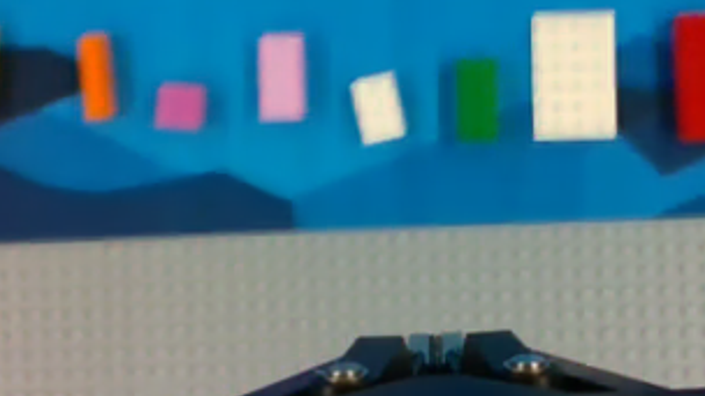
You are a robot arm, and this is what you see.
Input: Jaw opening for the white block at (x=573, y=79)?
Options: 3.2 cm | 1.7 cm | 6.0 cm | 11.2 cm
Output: 3.2 cm
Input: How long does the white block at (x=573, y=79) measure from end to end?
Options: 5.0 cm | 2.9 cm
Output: 5.0 cm
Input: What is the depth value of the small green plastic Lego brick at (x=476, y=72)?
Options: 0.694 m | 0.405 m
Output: 0.405 m
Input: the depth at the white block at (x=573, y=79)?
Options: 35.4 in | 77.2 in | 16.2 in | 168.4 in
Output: 16.2 in
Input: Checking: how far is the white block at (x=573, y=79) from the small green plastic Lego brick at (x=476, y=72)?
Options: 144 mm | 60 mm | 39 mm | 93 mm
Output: 39 mm
